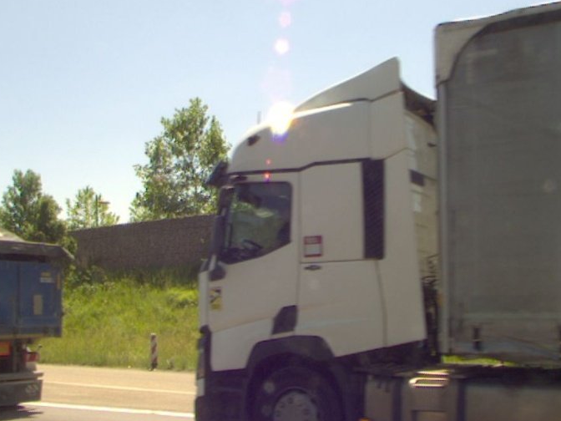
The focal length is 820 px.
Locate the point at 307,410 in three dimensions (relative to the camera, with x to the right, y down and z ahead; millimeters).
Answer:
(269, 1881, 7901)

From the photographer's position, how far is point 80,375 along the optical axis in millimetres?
20895

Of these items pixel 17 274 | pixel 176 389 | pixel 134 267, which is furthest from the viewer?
pixel 134 267

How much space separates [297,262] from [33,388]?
6.86 meters

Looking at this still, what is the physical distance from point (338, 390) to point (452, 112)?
2729 millimetres

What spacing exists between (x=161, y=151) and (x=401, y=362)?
38.6 metres

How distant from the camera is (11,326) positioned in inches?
485

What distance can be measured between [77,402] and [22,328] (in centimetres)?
201

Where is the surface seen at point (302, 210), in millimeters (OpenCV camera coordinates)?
(215, 3, 8215)

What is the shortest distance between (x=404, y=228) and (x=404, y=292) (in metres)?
0.57

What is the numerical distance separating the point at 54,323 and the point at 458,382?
7840 millimetres

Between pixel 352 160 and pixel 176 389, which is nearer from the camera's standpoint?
pixel 352 160

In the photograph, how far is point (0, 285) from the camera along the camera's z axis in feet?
39.9

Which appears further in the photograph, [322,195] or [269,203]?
[269,203]

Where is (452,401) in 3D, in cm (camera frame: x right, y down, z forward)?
(153, 163, 726)

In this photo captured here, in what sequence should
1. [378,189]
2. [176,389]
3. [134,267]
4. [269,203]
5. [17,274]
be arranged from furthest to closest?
[134,267] → [176,389] → [17,274] → [269,203] → [378,189]

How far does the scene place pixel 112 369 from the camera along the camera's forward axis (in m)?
23.3

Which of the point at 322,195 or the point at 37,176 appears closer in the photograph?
the point at 322,195

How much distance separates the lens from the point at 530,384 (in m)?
7.07

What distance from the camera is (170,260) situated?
35731 mm

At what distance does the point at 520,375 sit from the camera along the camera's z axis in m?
7.68

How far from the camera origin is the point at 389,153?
7.80 metres

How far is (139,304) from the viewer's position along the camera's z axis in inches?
1314
